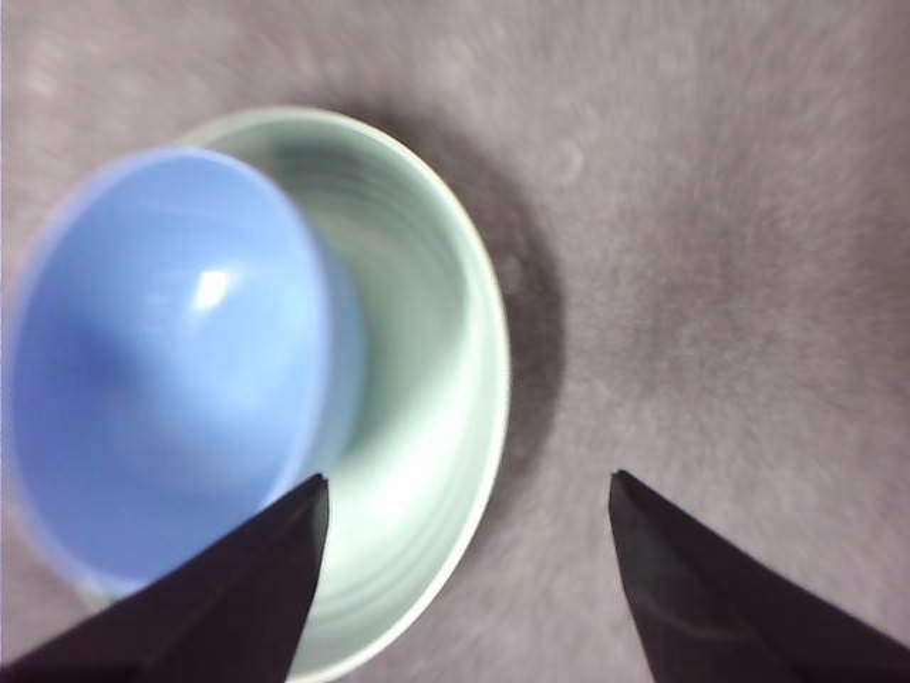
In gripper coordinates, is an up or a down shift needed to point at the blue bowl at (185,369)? It's down in the gripper's frame.
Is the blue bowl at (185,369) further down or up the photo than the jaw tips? In the photo, the blue bowl at (185,369) appears further up.
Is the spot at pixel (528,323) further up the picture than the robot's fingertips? Yes.
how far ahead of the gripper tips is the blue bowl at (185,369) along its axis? 13.7 cm more.
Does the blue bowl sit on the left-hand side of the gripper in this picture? Yes
